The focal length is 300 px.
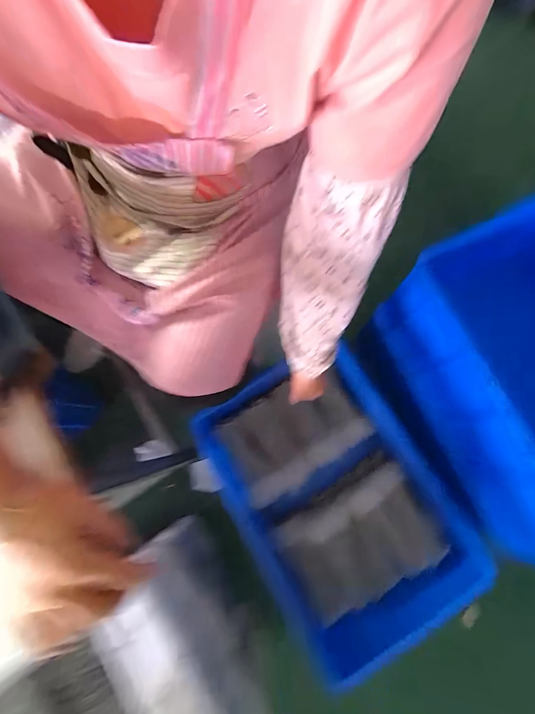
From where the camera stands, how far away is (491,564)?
1.985 feet

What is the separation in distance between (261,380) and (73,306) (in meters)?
0.45

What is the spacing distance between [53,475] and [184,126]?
0.29m

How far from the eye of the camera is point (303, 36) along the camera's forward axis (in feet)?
0.52

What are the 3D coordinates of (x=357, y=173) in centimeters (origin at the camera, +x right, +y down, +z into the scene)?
(6.8, -14.0, 23.2)

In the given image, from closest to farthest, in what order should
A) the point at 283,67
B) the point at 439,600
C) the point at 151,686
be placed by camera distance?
the point at 283,67, the point at 151,686, the point at 439,600

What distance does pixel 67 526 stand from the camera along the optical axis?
0.783 feet

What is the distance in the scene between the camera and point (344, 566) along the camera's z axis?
2.415 ft

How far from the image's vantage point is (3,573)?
0.50 metres

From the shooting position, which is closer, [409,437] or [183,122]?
[183,122]

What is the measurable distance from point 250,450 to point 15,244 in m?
0.59

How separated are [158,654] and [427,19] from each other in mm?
692

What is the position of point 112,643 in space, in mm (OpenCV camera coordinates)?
(-208, 383, 406)

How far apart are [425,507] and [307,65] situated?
0.81 metres

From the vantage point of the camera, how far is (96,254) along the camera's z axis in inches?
18.65

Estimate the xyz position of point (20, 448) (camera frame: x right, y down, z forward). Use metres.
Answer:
(-0.204, 0.076, 0.251)

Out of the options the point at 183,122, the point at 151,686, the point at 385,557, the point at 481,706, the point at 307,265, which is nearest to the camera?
the point at 183,122

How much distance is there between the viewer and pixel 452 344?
58.9 centimetres

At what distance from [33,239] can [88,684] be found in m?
0.71

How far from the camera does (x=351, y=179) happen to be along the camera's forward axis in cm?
24.1

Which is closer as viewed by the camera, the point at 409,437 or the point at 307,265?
the point at 307,265

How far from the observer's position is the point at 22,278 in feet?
1.44
